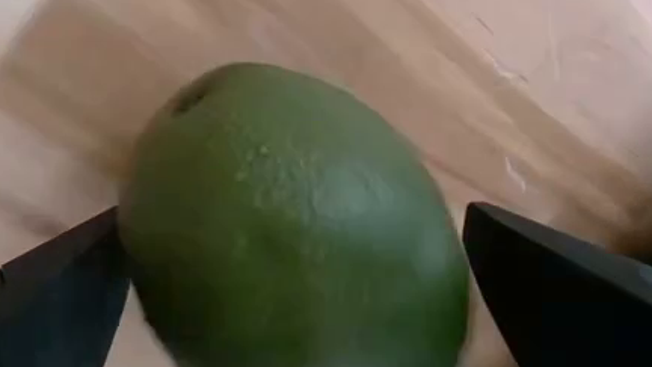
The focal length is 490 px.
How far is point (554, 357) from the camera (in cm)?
7.9
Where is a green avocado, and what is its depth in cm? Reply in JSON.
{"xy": [290, 239], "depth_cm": 7.3}
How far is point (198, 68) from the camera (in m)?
0.119
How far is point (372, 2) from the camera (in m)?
0.122
